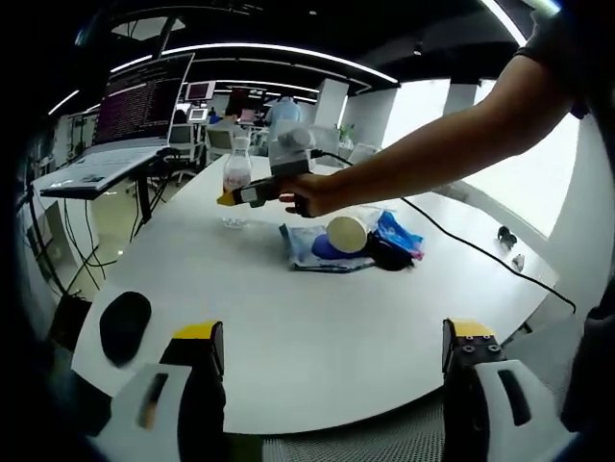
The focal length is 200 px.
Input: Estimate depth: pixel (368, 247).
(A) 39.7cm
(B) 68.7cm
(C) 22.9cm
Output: A
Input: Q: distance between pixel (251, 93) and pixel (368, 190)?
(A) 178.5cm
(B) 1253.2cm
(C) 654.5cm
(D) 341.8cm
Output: D
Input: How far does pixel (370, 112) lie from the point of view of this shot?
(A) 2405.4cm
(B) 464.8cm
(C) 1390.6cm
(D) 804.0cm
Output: B
